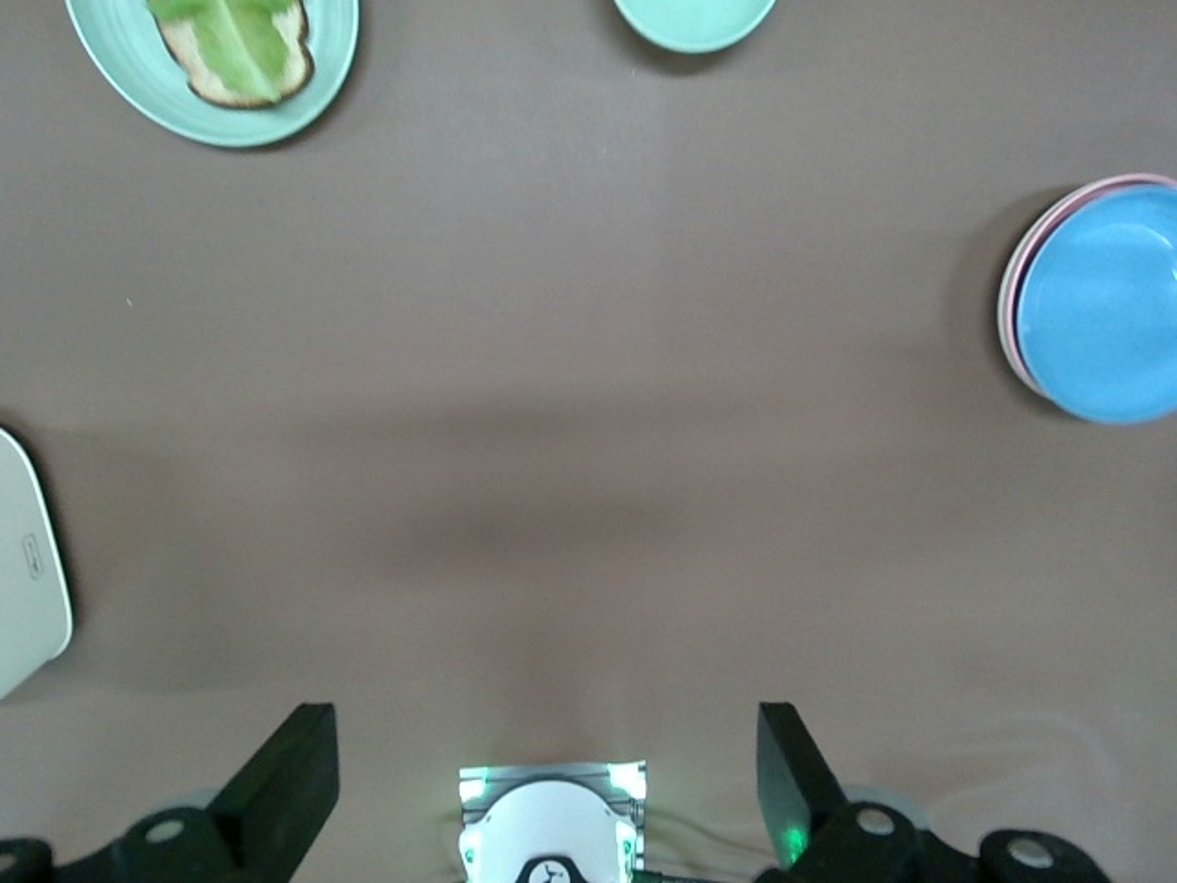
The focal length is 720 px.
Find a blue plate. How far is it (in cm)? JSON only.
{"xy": [1097, 308], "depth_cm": 63.5}
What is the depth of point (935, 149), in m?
0.59
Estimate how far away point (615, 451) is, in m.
0.65
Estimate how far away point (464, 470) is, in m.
0.64
